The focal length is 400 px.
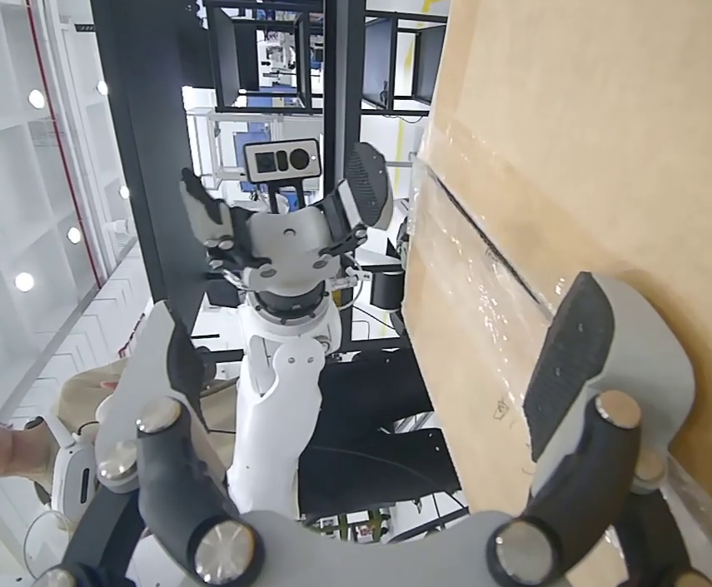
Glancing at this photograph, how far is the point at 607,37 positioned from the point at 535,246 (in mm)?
66

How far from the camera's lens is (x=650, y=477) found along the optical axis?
70mm

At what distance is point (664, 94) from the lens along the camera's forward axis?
81mm

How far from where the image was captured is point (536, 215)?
0.129 meters

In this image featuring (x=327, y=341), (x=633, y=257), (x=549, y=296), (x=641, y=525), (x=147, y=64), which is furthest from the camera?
(x=147, y=64)

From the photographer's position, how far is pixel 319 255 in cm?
29.1

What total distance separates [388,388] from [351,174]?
0.795m

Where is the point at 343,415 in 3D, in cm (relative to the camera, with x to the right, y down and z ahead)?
(-2.9, 28.9, 95.4)

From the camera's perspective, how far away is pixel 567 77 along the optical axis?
11.1 cm

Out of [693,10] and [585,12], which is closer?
[693,10]

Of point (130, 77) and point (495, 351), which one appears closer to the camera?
point (495, 351)

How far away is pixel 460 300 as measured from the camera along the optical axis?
0.648ft

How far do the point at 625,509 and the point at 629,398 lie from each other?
0.078ft

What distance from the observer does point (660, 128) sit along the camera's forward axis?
0.271ft

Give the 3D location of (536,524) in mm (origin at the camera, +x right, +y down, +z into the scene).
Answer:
(27, 36, 61)

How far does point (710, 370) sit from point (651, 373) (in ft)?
0.067

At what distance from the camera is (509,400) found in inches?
6.18

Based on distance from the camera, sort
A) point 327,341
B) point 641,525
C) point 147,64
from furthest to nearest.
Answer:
point 147,64
point 327,341
point 641,525

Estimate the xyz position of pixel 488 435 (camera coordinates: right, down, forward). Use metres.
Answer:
(0.058, 0.064, 0.176)

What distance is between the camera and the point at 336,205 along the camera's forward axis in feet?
0.954

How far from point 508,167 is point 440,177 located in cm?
6.7

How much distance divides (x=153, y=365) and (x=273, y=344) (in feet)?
1.000

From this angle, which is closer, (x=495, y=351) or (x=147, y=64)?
(x=495, y=351)
